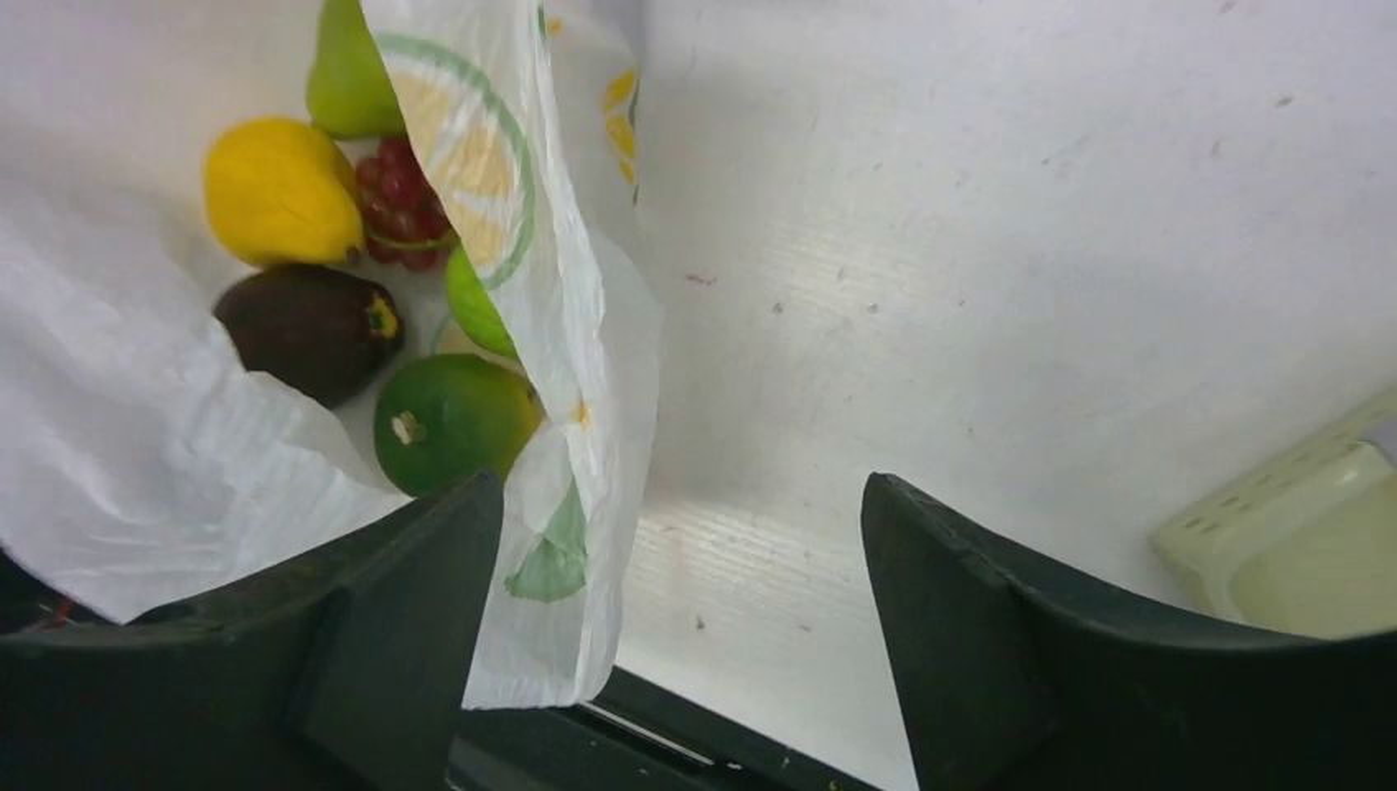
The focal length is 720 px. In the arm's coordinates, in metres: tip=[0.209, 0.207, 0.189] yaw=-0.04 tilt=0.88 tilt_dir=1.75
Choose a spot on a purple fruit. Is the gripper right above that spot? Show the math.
Purple fruit: pixel (310, 330)
Where the gripper would land: (787, 425)
Error right in the image ~ -0.215 m
Error up in the image ~ 0.043 m
Image right, in the arm's axes = (cos(yaw), sin(yaw)) = (cos(-0.04), sin(-0.04)) = (0.999, -0.040)
Image up, in the arm's axes = (-sin(yaw), cos(yaw)) = (0.040, 0.999)
Move = error right * image right + error up * image up = -0.215 * (0.999, -0.040) + 0.043 * (0.040, 0.999) = (-0.213, 0.052) m
Target = tip + move = (0.209, 0.207) + (-0.213, 0.052) = (-0.004, 0.259) m
Length of the move = sqrt((-0.213)**2 + 0.052**2) = 0.219 m
Lined up (within 0.02 m)? 0.219 >= 0.02, so no
